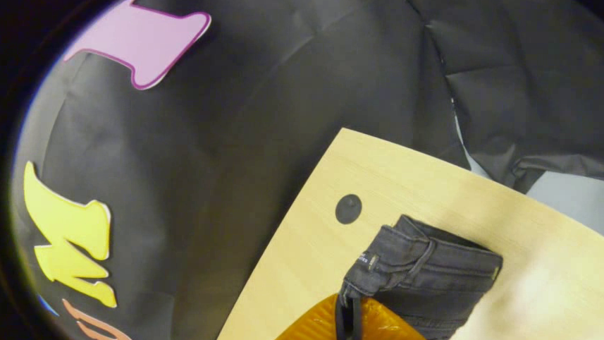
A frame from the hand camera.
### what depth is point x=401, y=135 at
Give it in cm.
about 53.0cm

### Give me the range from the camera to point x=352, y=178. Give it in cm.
about 39.8cm

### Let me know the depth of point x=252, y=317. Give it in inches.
about 17.2in

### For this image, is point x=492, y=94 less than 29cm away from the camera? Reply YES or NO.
NO

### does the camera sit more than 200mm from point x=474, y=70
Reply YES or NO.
YES

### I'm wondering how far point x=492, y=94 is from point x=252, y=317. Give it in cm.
about 100.4cm

